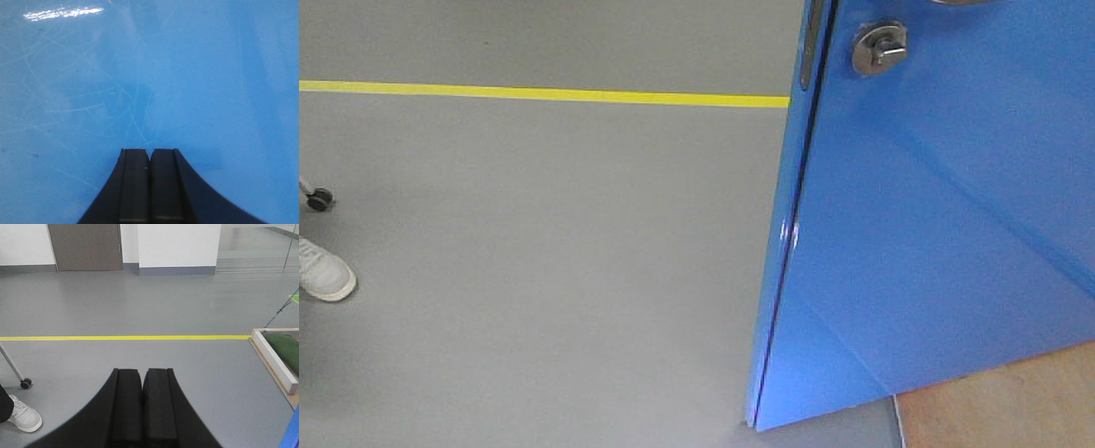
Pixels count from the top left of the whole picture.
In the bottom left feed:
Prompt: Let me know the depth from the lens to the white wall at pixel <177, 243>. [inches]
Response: Depth: 107.2 in.

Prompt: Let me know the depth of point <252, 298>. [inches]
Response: Depth: 88.1 in.

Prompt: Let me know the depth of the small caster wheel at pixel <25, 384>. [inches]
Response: Depth: 51.4 in.

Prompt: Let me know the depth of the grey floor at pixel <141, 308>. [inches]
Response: Depth: 85.1 in.

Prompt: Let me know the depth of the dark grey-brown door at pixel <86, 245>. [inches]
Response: Depth: 118.9 in.

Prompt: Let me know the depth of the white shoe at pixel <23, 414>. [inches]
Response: Depth: 43.1 in.

